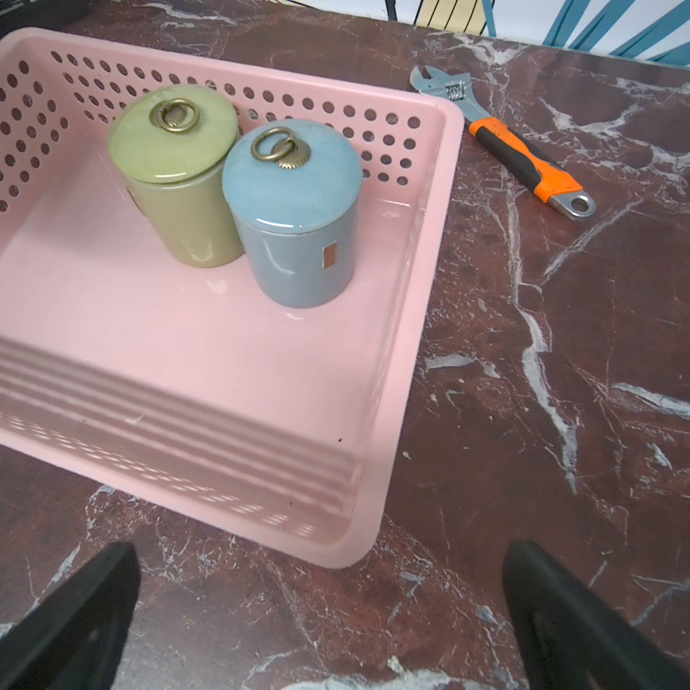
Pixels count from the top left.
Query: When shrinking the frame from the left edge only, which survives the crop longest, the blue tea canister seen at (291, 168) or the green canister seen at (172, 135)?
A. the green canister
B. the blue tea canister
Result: B. the blue tea canister
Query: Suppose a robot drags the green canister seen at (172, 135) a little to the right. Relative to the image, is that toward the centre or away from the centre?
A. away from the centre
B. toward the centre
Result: B. toward the centre
